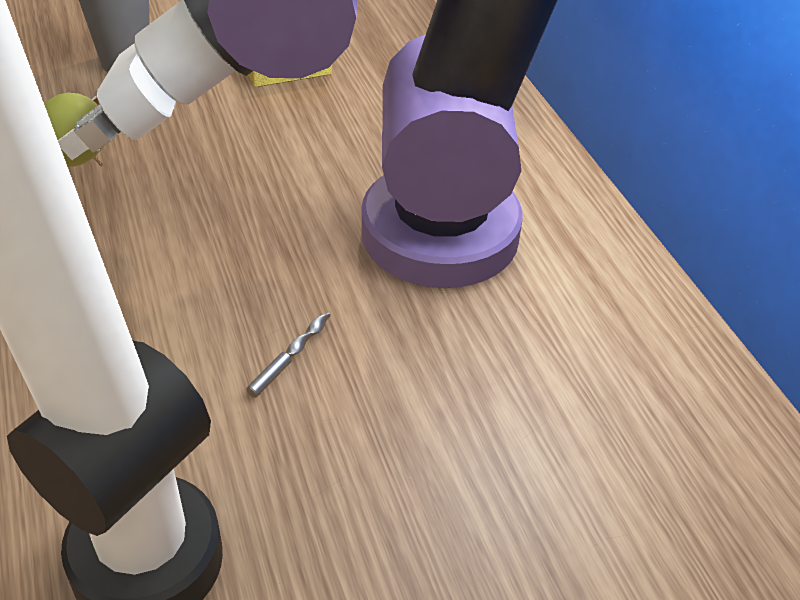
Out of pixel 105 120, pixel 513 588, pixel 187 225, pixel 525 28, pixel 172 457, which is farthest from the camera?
pixel 187 225

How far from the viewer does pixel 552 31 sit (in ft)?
3.984

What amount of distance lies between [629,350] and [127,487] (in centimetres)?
42.8

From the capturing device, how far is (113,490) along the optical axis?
50.1 cm

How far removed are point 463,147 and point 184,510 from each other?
1.081ft

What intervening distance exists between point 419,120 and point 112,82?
8.97 inches

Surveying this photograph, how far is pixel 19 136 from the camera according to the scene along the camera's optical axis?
1.327 feet

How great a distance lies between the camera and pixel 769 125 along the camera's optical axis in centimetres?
86.3

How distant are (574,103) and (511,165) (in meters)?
0.490

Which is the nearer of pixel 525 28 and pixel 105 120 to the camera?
pixel 525 28

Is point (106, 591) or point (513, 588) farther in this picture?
point (513, 588)

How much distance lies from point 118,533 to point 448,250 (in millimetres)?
365

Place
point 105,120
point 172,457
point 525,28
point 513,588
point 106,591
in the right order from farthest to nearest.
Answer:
point 105,120 > point 525,28 > point 513,588 > point 106,591 > point 172,457

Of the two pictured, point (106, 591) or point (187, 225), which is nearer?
point (106, 591)

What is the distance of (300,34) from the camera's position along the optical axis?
71.8cm

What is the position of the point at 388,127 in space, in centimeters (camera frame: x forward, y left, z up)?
(75.2, 0.9, 13.2)

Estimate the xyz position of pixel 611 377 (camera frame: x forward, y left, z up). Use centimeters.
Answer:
(76.0, -16.4, -6.0)

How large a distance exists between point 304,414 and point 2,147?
1.205 feet

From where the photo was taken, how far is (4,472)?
2.230ft

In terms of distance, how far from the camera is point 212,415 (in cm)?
72.1

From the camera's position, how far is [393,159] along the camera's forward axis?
0.743 m

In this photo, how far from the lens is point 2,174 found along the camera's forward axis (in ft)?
1.333

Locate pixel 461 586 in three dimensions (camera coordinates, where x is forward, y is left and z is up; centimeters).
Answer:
(62.9, -4.0, -18.4)
